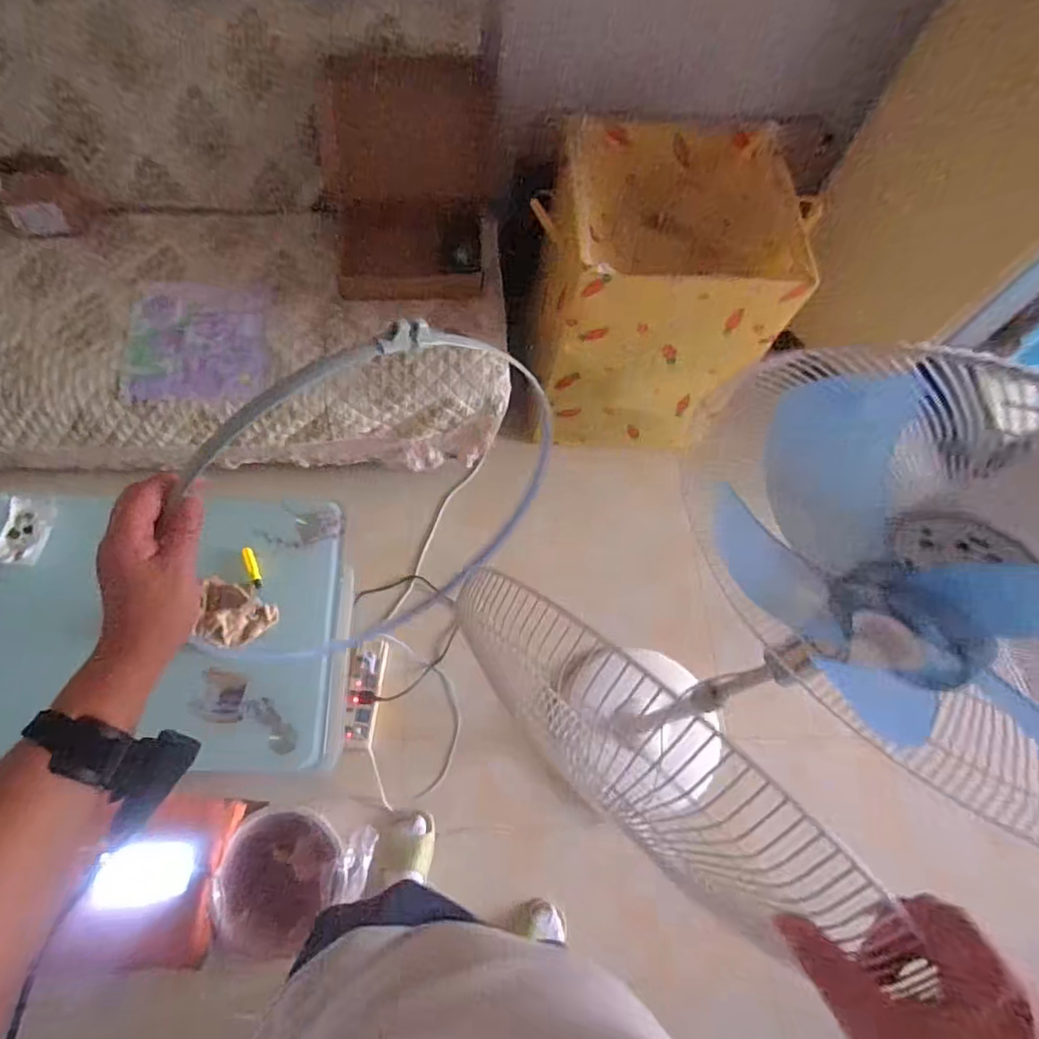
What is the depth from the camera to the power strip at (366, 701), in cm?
140.6
